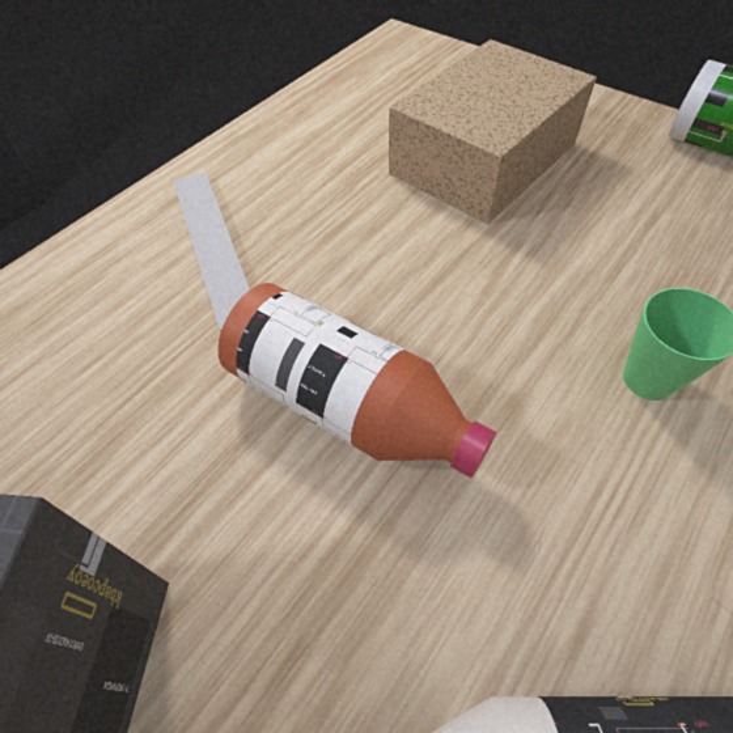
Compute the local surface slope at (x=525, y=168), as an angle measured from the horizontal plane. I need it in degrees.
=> about 90 degrees
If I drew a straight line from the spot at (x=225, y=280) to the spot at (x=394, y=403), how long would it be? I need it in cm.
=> about 19.9cm
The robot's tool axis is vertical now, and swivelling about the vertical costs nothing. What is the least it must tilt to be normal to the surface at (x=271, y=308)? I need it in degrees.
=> about 3 degrees
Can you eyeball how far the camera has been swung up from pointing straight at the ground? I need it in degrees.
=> about 34 degrees
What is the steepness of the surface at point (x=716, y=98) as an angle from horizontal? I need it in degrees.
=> about 53 degrees
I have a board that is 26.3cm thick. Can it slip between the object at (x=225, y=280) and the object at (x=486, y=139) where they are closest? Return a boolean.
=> false
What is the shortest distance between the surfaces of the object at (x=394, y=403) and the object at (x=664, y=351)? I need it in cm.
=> about 10.6cm
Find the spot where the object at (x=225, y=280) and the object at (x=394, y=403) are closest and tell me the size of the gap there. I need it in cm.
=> about 2.1cm
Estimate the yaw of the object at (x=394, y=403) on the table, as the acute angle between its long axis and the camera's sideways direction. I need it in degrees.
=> about 33 degrees
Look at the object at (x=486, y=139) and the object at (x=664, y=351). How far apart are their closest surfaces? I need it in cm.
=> about 15.4cm
